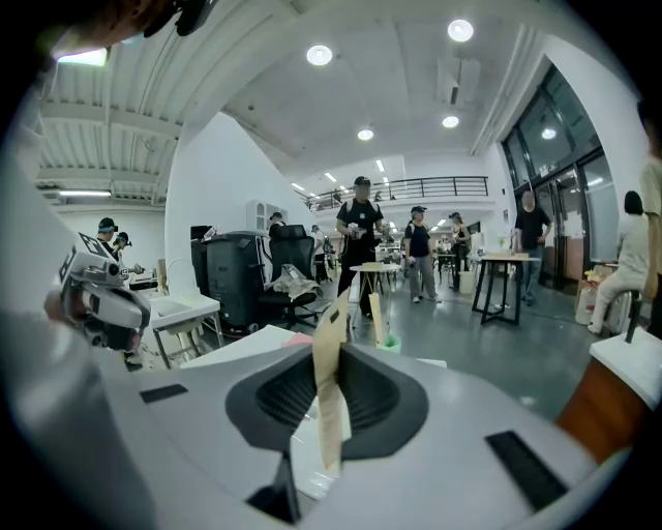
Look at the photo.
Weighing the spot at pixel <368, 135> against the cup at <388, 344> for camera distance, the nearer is the cup at <388, 344>.
